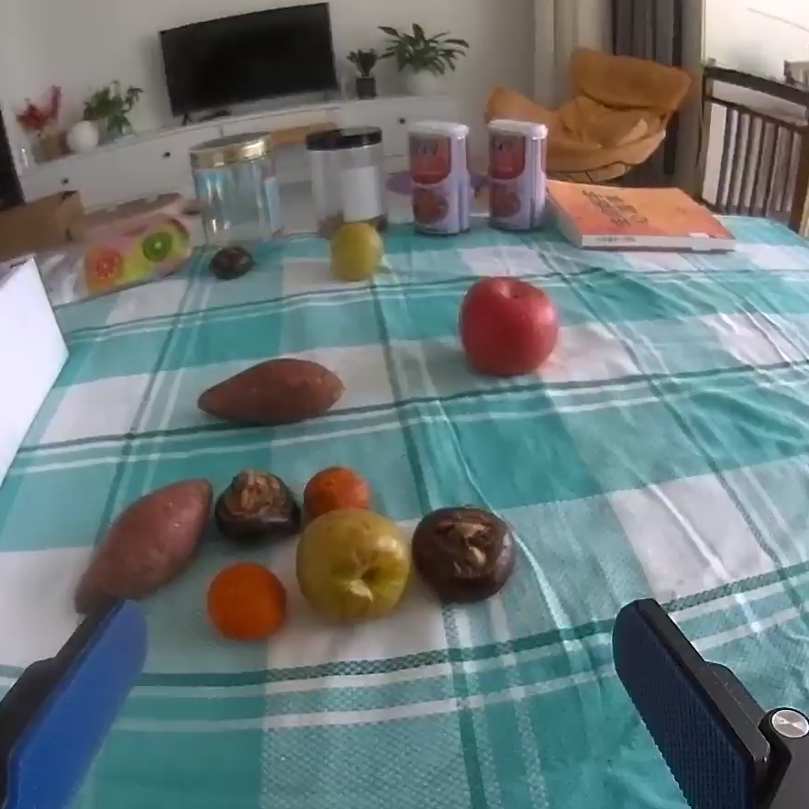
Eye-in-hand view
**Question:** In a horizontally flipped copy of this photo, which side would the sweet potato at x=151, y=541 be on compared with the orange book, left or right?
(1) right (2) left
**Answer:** 1

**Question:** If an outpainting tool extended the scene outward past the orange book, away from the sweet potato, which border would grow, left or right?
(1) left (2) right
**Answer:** 2

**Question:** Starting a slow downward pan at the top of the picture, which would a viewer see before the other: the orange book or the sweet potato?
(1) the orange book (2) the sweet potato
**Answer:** 1

